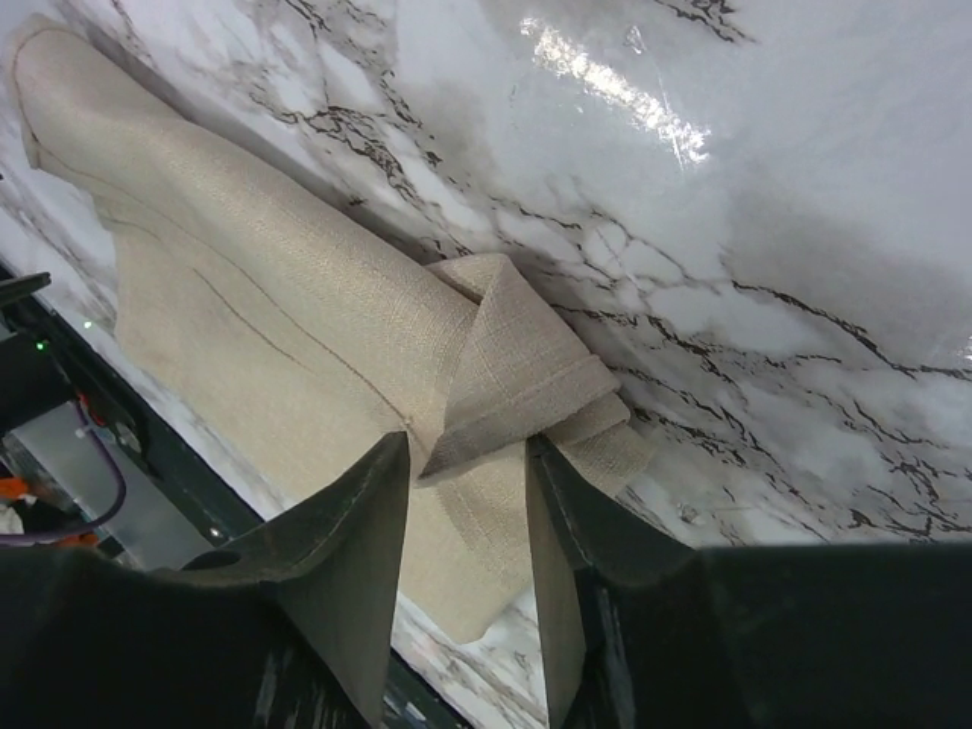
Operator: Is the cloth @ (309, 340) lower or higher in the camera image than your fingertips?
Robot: Higher
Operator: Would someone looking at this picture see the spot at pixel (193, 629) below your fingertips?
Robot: Yes
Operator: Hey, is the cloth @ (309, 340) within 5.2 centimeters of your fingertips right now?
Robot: No
